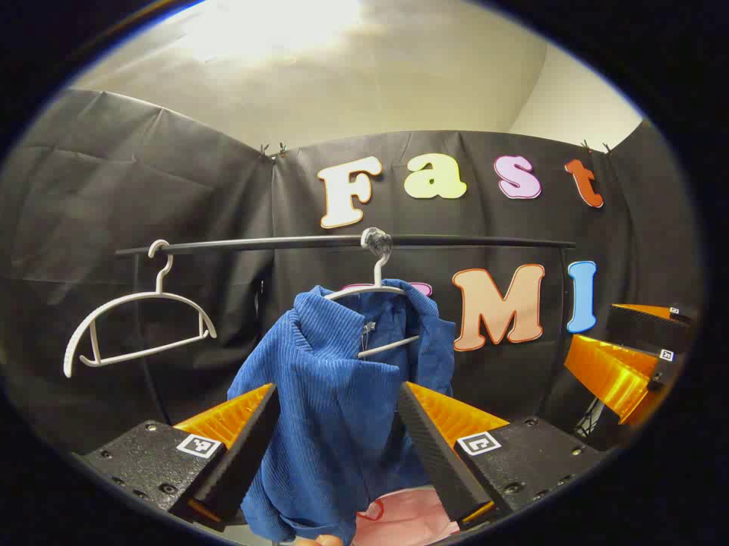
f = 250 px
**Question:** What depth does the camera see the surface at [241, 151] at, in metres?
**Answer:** 0.865

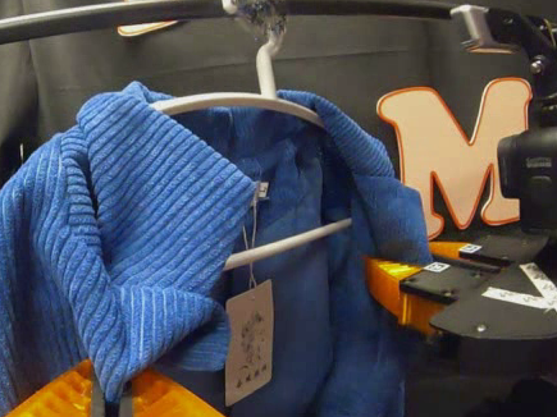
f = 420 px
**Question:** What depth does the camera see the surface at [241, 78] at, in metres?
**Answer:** 0.700

